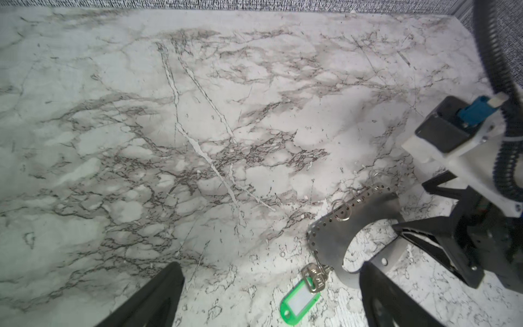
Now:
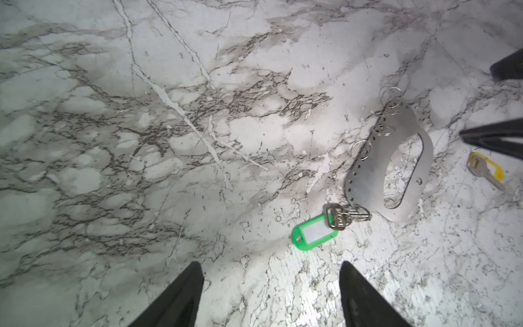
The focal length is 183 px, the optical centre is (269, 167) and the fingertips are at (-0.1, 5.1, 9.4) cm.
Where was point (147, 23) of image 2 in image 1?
[190, 94]
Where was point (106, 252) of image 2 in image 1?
[138, 273]
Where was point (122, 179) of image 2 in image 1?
[158, 212]
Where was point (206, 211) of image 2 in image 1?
[222, 243]
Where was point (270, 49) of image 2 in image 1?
[280, 114]
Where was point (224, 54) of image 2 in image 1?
[245, 117]
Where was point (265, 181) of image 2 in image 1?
[272, 220]
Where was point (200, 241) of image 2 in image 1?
[216, 270]
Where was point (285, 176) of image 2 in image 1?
[290, 217]
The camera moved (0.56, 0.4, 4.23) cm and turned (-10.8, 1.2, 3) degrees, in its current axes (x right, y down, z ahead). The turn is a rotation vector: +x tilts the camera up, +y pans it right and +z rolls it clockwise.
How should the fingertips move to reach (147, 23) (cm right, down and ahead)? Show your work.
In image 1: (190, 94)
Lens distortion: small, but non-square pixels can throw off triangulation
Depth by eye ≈ 19.9 cm
Right of the camera ≈ -13.3 cm
Down from the camera ≈ -14.7 cm
Offset = (right, down, depth) - fingertips = (-13.3, -14.7, 19.9) - (-0.1, 5.1, 9.4) = (-13.2, -19.8, 10.5) cm
Would closing now pinch that exact spot? no
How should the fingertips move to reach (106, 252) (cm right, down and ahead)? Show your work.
In image 1: (138, 273)
Lens distortion: small
With the camera's turn undone = (138, 273) rotated by (10.8, -1.2, -3) degrees = (148, 238)
Disparity in x = 148 - 106 = 42 px
Pixels from centre = 148 - 269 = -121 px
Depth = (focal length * move right - pixels from centre * move ahead) / disparity = (183 * 0.56 - (-121) * 4.23) / 42 = (102.48 - (-511.83)) / 42 = 614.31 / 42 = 14.6 cm
Right of the camera ≈ -13.1 cm
Down from the camera ≈ 6.3 cm
Offset = (right, down, depth) - fingertips = (-13.1, 6.3, 14.6) - (-0.1, 5.1, 9.4) = (-13.0, 1.2, 5.2) cm
Would closing now pinch that exact spot? no
